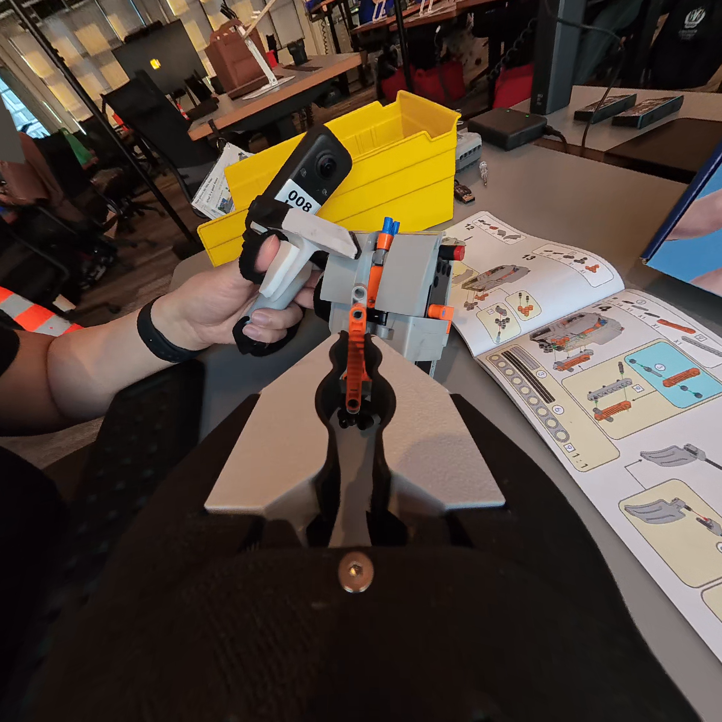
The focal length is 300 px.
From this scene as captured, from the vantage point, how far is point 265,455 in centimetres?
7.5

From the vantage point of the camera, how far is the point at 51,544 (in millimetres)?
227

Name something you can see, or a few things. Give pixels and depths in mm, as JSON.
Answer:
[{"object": "orange beam", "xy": [355, 367], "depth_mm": 144}, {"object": "table", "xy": [547, 187], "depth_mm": 347}, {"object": "grey brick model", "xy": [394, 293], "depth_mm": 155}]

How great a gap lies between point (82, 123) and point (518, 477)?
17.024ft

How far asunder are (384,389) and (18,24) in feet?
26.848

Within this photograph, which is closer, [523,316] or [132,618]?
[132,618]

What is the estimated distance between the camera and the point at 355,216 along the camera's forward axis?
1.102 feet

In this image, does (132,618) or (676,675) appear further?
(676,675)

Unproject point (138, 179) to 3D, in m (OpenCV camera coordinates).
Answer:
(-2.600, -2.116, 3.540)

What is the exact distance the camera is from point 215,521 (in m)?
0.062

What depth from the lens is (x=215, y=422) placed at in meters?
0.271

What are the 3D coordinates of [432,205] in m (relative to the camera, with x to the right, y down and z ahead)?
(0.082, -0.177, 0.345)

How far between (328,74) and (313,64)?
47.8 centimetres

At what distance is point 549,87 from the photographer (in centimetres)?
44.8

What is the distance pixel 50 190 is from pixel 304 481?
3.470 m

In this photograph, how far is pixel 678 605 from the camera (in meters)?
0.124

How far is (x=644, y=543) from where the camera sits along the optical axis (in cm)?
13.8

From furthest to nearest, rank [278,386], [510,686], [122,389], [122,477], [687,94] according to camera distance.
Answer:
[687,94] → [122,389] → [122,477] → [278,386] → [510,686]
